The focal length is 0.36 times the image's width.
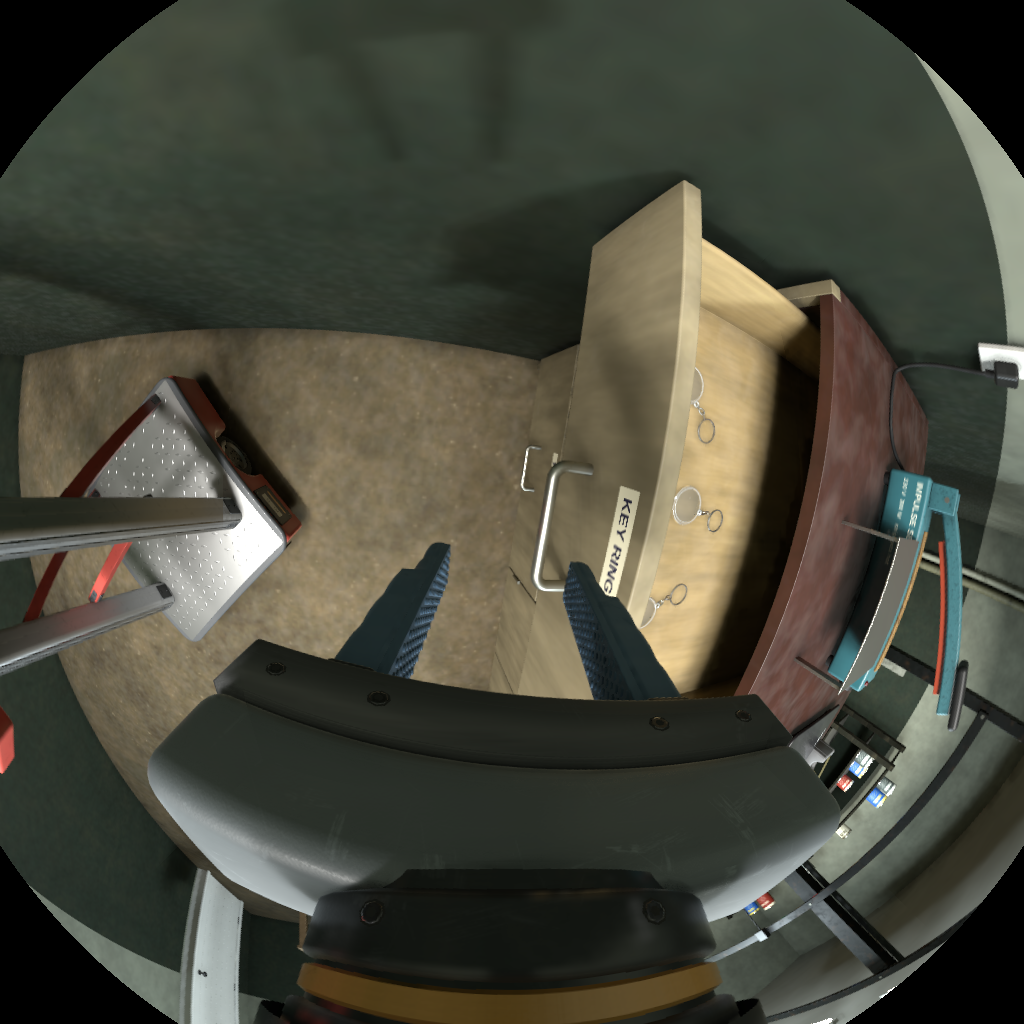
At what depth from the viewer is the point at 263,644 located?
0.224 feet

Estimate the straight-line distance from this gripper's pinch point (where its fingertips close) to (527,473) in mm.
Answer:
817

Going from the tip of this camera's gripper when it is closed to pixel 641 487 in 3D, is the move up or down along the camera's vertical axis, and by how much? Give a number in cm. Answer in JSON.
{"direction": "up", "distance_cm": 5.1}

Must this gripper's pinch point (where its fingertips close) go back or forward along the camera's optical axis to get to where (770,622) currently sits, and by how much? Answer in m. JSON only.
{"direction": "forward", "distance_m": 0.098}

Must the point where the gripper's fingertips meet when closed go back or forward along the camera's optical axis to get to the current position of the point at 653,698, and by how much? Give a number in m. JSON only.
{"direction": "back", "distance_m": 0.118}

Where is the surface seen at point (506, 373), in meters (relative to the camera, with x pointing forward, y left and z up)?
(1.044, 0.016, 0.412)

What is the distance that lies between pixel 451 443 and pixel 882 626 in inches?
41.53

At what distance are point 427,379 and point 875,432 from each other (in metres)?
1.022

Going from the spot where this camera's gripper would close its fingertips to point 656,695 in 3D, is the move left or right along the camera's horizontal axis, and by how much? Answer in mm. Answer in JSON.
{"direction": "right", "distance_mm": 43}

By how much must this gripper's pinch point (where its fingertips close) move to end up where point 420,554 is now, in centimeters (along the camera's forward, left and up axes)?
(89.9, 27.9, -9.7)

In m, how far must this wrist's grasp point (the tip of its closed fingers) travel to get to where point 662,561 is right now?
0.284

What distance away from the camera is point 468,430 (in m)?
1.056

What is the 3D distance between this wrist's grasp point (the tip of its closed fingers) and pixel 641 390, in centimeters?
16.3

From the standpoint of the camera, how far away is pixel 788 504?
47.8 centimetres

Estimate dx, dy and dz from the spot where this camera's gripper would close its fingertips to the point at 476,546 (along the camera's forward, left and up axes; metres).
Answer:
(0.943, 0.109, -0.074)

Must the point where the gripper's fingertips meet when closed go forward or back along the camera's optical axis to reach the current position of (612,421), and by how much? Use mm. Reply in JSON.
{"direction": "forward", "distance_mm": 81}

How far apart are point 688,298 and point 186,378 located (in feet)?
3.785

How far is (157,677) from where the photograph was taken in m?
0.899

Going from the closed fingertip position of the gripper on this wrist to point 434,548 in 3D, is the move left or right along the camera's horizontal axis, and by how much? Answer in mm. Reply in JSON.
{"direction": "left", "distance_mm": 38}

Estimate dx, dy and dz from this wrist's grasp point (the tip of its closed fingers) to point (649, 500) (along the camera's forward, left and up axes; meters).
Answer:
(0.030, -0.094, 0.042)
